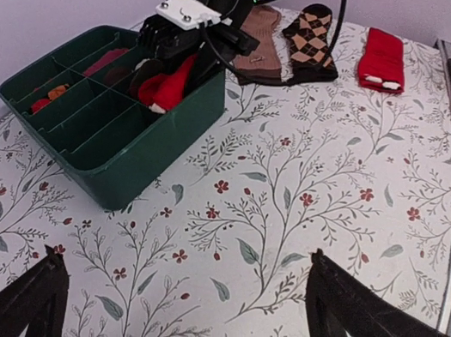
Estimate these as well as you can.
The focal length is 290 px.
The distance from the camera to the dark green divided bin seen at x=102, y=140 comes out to 33 centimeters.
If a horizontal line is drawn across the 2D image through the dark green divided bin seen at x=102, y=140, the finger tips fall below it.
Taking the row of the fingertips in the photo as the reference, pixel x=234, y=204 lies above it.
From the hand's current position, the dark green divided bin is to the left.
